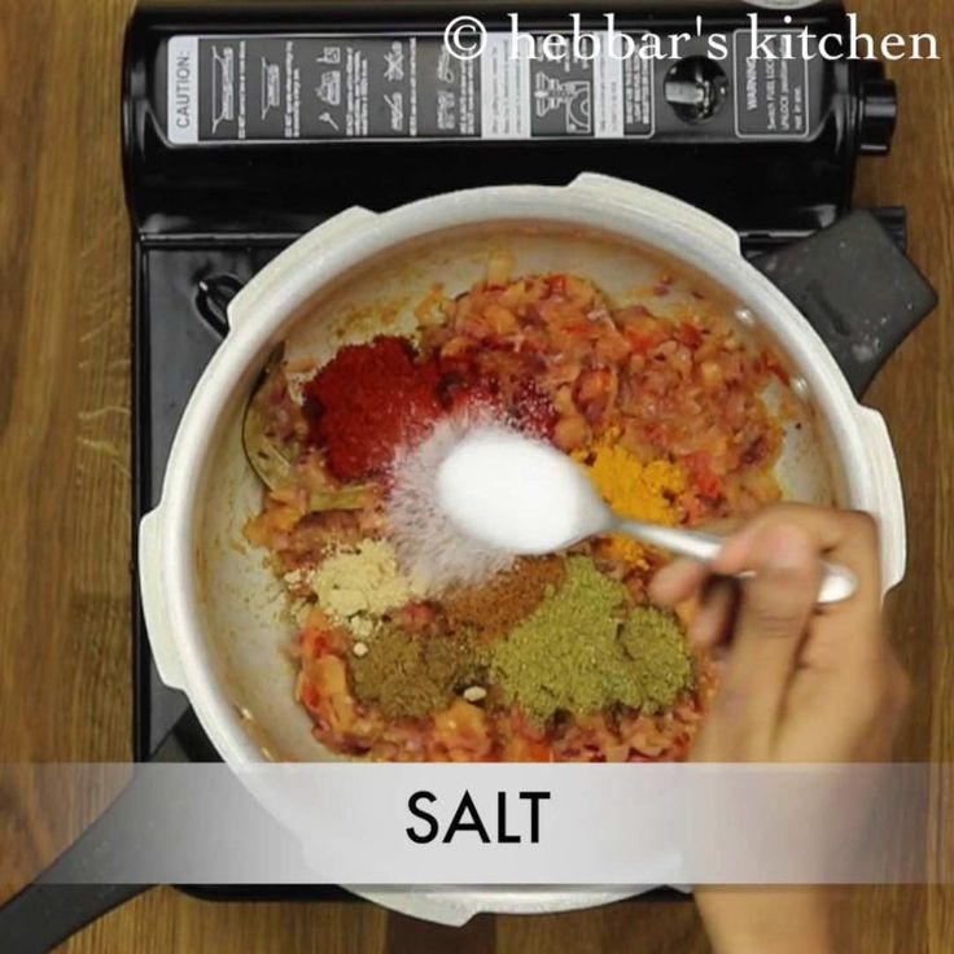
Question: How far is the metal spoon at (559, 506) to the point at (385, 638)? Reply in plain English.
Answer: Around 74 mm, point to point.

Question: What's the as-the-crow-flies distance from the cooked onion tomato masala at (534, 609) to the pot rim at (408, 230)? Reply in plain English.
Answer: Just about 125 mm.

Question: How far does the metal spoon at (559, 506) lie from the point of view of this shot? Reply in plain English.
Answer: Close to 741 mm.

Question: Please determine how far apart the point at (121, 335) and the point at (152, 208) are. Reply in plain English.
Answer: About 62 mm.

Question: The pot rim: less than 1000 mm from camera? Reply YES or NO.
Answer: YES

